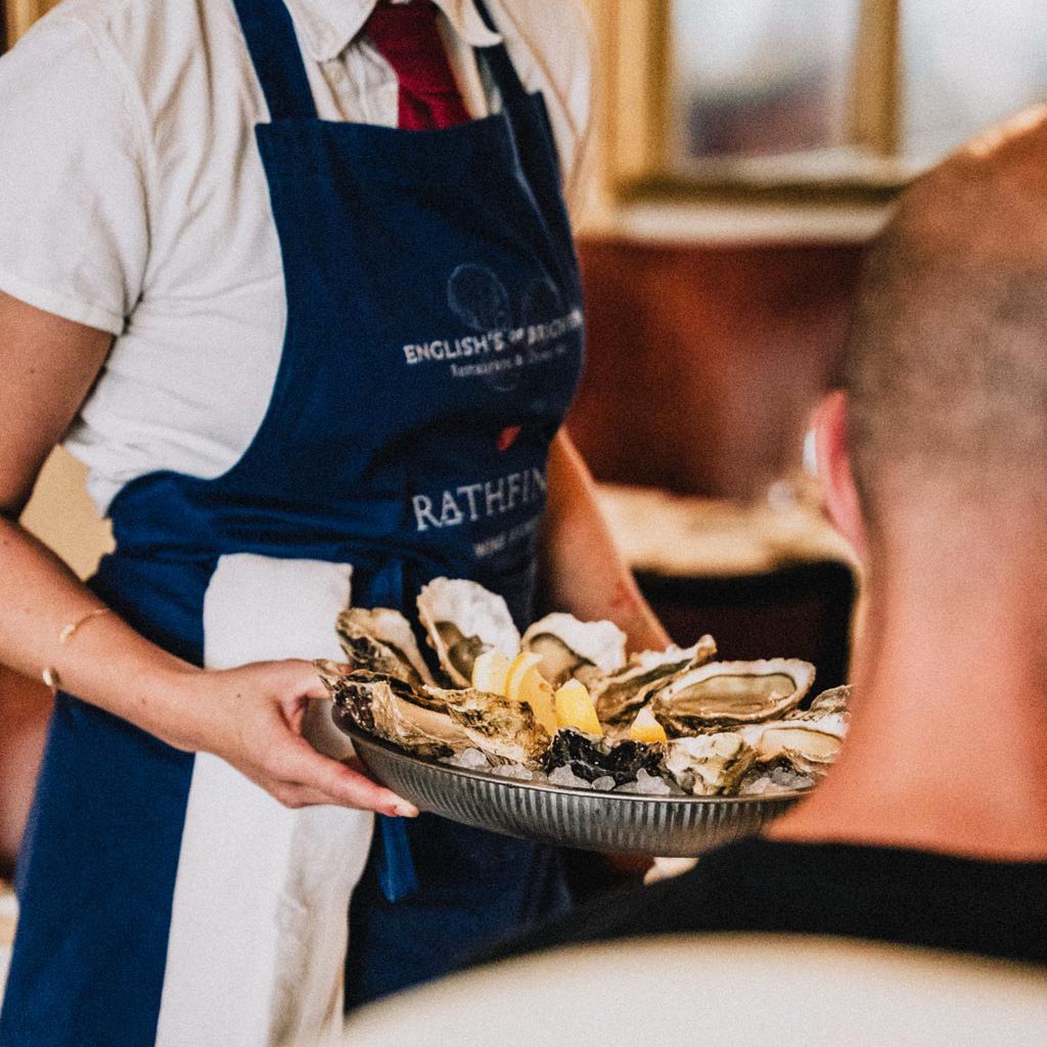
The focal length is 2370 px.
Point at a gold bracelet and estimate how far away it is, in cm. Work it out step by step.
Location: (65, 639)
Opposite edges: (46, 684), (95, 607)
Size in the image = √((95 - 46)² + (684 - 607)²) = 91 px
Real size ≈ 6.3 cm
Distance from the camera = focal length · real size / size in the image = 2370 · 6.3 / 91 = 164.1 cm
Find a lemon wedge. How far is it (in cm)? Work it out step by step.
Location: (531, 689)
Opposite edges: (516, 655), (553, 733)
Size in the image = √((553 - 516)² + (733 - 655)²) = 86 px
Real size ≈ 5.6 cm
Distance from the camera = focal length · real size / size in the image = 2370 · 5.6 / 86 = 154.3 cm
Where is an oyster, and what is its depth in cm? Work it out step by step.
Location: (731, 694)
Opposite edges: (651, 711), (813, 678)
Size in the image = √((813 - 651)² + (711 - 678)²) = 165 px
Real size ≈ 11.1 cm
Distance from the camera = focal length · real size / size in the image = 2370 · 11.1 / 165 = 159.4 cm
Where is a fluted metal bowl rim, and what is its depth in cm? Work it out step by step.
Location: (559, 789)
Opposite edges: (337, 723), (806, 793)
Size in the image = √((806 - 337)² + (793 - 723)²) = 474 px
Real size ≈ 28.5 cm
Distance from the camera = focal length · real size / size in the image = 2370 · 28.5 / 474 = 142.5 cm
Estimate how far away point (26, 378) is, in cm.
161.5
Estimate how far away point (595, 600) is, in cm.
195.6
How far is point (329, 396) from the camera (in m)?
1.669
